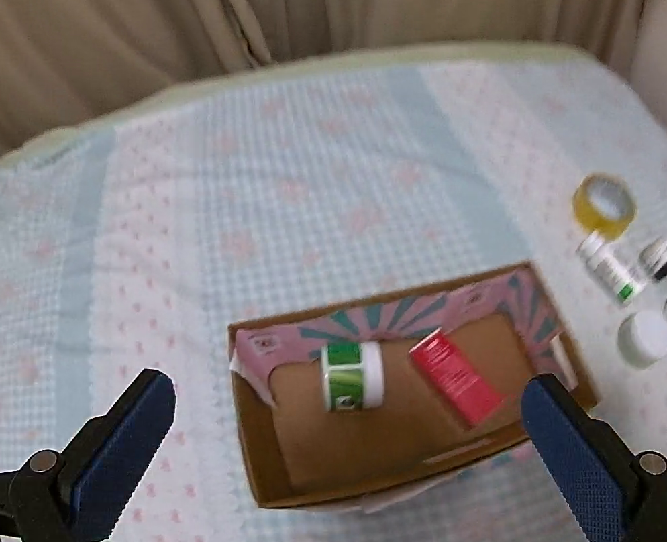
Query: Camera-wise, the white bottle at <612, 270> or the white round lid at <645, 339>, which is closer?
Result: white round lid
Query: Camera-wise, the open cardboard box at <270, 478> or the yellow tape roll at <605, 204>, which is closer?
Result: open cardboard box
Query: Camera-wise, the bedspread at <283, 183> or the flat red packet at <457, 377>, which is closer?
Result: flat red packet
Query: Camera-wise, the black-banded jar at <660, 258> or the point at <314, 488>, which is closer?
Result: point at <314, 488>
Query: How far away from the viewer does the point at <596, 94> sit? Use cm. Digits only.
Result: 65.7
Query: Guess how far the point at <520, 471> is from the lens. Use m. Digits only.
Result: 0.340
